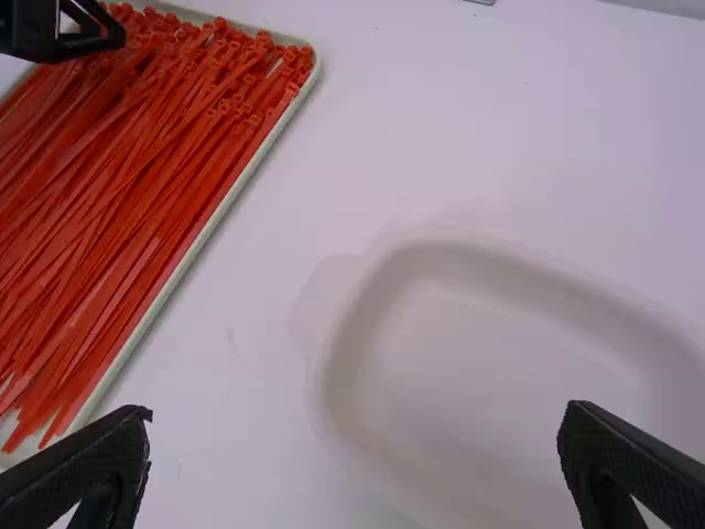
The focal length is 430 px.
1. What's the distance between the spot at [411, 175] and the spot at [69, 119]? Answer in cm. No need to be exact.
Around 29 cm, point to point.
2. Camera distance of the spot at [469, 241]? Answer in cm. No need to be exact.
Depth: 24 cm.
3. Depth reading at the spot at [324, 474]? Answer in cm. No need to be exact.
I'd say 24 cm.
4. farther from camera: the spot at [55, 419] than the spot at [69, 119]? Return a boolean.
false
